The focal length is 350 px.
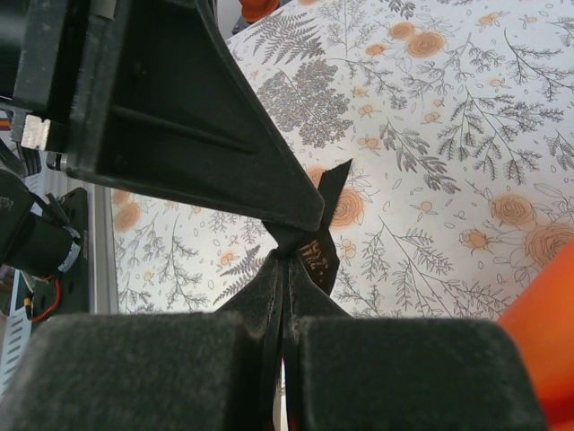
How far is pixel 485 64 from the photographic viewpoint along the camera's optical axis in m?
0.35

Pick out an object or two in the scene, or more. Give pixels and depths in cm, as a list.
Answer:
- ribbon (316,252): 14.9 cm

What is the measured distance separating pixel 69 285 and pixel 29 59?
37.2 centimetres

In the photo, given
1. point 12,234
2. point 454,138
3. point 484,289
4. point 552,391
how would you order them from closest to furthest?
point 552,391, point 484,289, point 454,138, point 12,234

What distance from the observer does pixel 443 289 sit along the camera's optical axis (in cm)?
27.1

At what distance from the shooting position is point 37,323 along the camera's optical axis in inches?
15.62

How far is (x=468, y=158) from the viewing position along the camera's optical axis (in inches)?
12.35

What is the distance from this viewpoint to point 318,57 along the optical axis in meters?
0.45

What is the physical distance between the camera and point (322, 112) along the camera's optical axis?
402mm

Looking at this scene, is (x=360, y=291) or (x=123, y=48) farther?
(x=360, y=291)

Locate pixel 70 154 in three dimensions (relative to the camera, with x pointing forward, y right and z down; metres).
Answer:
(0.107, -0.067, -0.018)

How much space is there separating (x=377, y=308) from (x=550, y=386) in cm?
12.9

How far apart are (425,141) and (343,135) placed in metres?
0.08

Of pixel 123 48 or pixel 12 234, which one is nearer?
pixel 123 48

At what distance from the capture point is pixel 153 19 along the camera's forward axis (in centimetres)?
11.7

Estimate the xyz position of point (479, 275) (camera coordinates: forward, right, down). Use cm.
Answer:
(26.6, 14.5, 4.6)

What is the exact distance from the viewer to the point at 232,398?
0.04m

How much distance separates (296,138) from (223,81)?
0.28m
